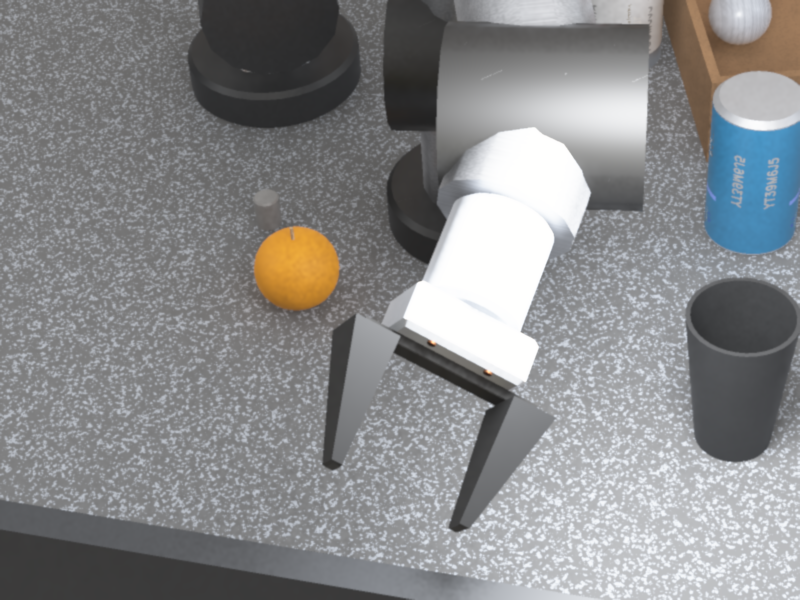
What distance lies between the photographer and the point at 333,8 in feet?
4.613

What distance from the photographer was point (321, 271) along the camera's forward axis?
127.3 centimetres

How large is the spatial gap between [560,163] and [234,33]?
1.666 feet

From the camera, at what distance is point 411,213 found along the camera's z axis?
1.323m

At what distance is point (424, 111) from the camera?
4.082ft

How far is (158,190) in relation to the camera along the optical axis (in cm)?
141.5

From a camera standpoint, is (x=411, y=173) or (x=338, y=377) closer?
(x=338, y=377)

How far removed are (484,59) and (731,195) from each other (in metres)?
0.364

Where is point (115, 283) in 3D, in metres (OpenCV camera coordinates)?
(-0.210, -0.012, 1.339)

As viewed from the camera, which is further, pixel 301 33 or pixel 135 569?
pixel 301 33

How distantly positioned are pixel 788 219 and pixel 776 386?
21.2 centimetres

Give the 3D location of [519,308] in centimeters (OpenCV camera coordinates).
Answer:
(6.3, 0.4, 95.5)

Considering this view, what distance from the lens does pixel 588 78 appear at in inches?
38.09

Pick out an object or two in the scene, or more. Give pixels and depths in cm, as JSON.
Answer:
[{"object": "cylinder", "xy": [267, 210], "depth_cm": 135.6}, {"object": "can", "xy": [754, 163], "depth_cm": 125.7}]

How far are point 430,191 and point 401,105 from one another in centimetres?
10.4

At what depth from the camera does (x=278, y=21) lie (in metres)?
1.407

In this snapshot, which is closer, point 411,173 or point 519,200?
point 519,200

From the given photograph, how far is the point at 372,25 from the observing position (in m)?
1.562
